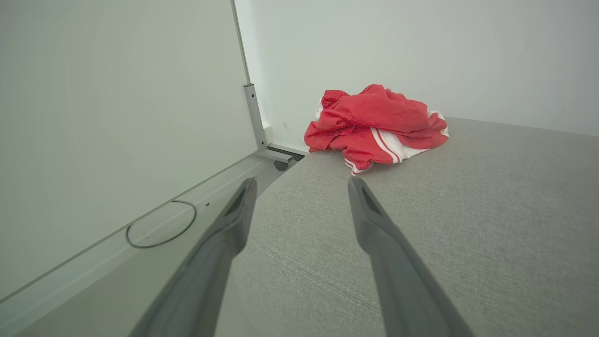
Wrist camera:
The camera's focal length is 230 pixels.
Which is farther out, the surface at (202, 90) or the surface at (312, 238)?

The surface at (202, 90)

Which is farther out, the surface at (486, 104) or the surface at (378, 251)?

The surface at (486, 104)

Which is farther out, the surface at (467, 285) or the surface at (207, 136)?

The surface at (207, 136)

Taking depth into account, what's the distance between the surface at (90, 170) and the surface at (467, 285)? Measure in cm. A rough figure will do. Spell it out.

Eighty-six centimetres

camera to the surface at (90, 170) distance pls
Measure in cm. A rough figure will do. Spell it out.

Sixty-two centimetres

